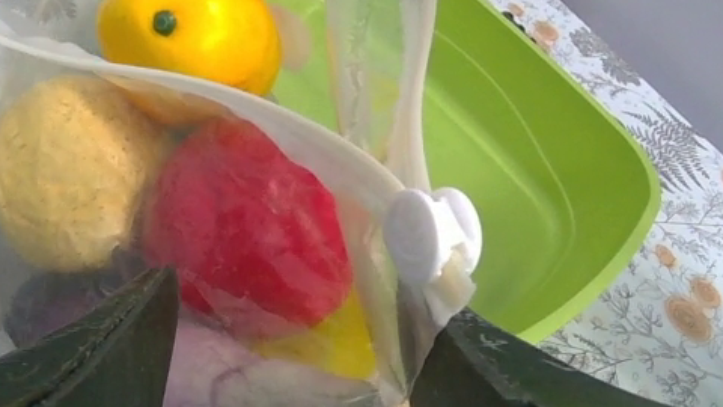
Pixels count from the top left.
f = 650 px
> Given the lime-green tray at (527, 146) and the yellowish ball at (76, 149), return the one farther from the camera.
Looks like the lime-green tray.
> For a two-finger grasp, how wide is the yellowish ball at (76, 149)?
Close to 41 mm.
